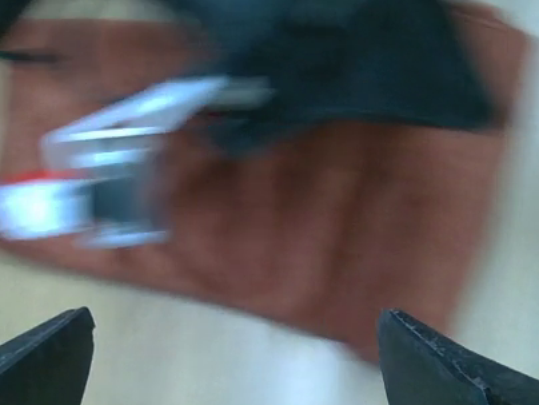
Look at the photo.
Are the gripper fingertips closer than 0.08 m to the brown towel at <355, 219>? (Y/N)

N

